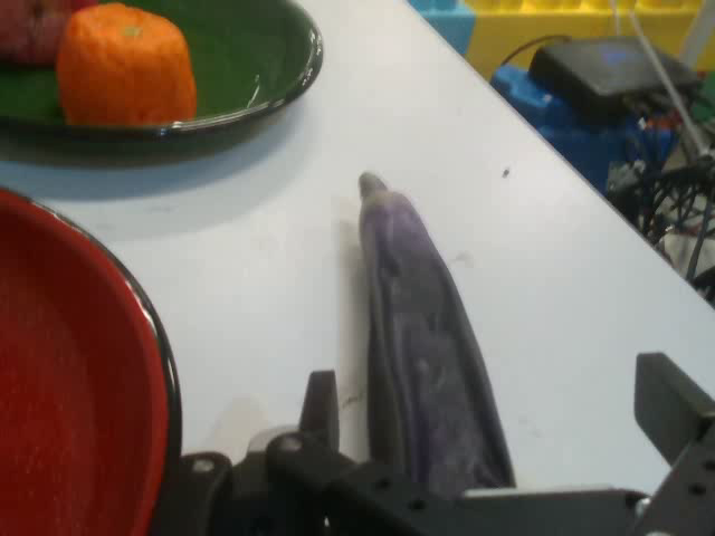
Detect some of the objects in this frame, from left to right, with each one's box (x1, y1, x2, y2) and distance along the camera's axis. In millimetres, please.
green plate: [0, 0, 323, 142], 414 mm
red bowl: [0, 190, 181, 536], 214 mm
purple eggplant: [360, 173, 515, 498], 217 mm
blue plastic container: [492, 65, 674, 193], 982 mm
black router box: [530, 37, 699, 123], 937 mm

